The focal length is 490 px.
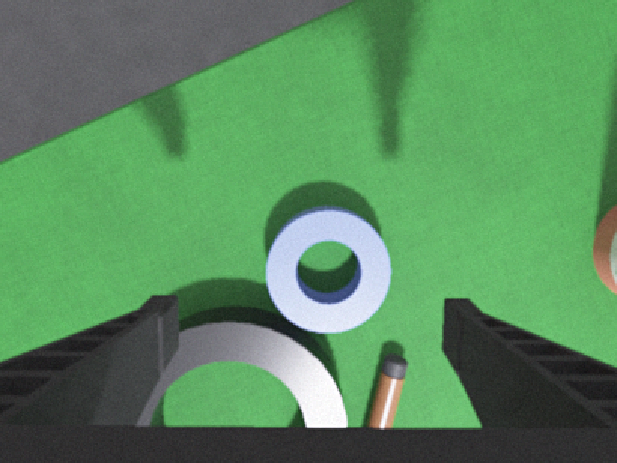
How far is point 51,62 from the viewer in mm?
1036

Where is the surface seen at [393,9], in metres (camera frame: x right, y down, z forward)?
(0.043, -0.111, 0.236)

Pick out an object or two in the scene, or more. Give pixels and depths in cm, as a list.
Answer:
- marker (389, 391): 25.8 cm

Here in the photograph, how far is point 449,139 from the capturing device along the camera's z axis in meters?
0.247

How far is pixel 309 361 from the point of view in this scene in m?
0.242

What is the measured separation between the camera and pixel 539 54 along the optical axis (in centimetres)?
24.0

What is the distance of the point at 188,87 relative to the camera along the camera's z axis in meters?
0.242

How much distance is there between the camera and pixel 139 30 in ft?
3.367

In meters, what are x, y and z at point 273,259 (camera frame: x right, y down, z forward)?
(-0.017, 0.013, 0.238)

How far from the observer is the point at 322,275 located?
25.9cm

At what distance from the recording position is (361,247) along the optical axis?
23.7 cm
